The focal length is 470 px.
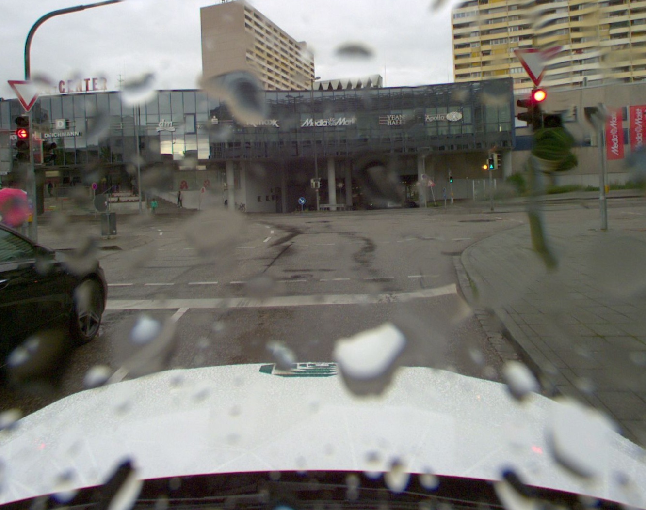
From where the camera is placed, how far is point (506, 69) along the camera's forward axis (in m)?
8.99

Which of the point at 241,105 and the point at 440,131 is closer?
the point at 241,105

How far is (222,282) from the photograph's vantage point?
752 centimetres

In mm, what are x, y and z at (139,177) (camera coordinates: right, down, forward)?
(-17810, -7264, 43817)

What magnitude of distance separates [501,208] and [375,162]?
35284 millimetres

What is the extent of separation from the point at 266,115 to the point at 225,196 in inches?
400

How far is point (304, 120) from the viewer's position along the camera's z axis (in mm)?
47793

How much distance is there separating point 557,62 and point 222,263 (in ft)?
24.4

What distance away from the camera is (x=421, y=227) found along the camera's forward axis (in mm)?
16251

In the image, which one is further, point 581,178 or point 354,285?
point 581,178

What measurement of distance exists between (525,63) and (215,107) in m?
40.6

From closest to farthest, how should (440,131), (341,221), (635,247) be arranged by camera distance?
1. (635,247)
2. (341,221)
3. (440,131)

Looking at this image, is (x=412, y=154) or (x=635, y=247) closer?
(x=635, y=247)

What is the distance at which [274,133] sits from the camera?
47.4 m

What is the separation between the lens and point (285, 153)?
1621 inches

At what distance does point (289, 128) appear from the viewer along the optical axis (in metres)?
47.8

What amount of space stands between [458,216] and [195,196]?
35.8 metres

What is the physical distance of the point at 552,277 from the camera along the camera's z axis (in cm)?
705

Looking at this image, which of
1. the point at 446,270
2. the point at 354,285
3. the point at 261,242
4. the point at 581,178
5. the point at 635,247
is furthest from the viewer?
the point at 581,178

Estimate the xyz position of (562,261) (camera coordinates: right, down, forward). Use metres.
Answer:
(4.02, 0.07, 8.37)

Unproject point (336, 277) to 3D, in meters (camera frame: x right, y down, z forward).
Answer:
(0.19, 0.33, 7.52)

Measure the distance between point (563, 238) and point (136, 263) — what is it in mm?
9506

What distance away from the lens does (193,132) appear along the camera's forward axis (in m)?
44.7
